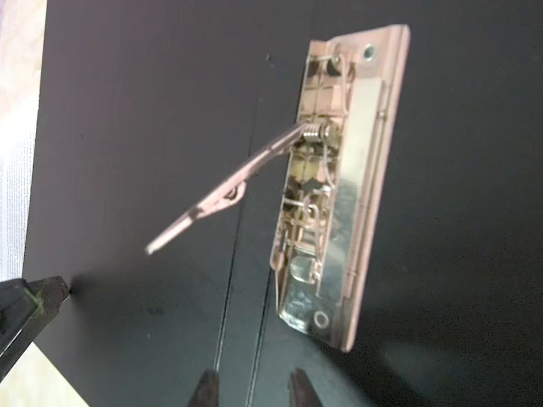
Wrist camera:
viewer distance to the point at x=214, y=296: 14 centimetres
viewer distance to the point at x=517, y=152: 8 centimetres
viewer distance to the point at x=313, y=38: 12 centimetres
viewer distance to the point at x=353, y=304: 10 centimetres
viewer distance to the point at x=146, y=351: 16 centimetres
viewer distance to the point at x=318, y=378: 11 centimetres
